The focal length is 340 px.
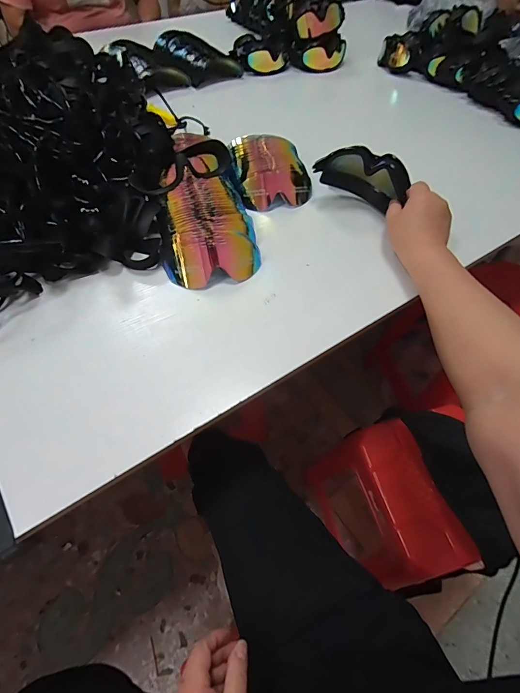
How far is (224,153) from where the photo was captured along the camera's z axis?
0.512 meters

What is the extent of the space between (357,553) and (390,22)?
5.795 ft

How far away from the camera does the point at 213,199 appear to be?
1.583 feet

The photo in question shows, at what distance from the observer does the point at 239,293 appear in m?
0.451

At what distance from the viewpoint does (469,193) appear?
88.6 centimetres

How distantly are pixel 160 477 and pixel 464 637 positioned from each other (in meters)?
0.889

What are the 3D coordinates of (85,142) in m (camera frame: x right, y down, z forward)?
(-0.250, -0.292, 0.491)

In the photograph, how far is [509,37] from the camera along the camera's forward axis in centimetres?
92.0

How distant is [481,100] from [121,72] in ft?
2.590

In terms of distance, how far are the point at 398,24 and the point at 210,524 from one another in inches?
65.58

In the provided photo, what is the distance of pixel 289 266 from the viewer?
479 mm

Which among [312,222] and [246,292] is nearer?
[246,292]

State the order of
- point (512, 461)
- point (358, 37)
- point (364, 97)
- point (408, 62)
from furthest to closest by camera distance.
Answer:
point (358, 37) → point (364, 97) → point (408, 62) → point (512, 461)

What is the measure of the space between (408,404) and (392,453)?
0.464m

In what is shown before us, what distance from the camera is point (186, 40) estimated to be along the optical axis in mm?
811

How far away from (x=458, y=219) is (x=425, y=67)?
37.4cm

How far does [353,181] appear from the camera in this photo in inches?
20.92

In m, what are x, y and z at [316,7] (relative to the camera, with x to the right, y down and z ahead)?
(0.131, -0.782, 0.791)

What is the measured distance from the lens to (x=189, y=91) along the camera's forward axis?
75.5 centimetres

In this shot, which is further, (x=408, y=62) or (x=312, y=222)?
(x=408, y=62)

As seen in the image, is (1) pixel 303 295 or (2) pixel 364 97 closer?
(1) pixel 303 295

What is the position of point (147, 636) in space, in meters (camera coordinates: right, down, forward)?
(-0.275, 0.711, 0.841)

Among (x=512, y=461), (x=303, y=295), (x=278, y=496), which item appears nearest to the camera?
(x=512, y=461)
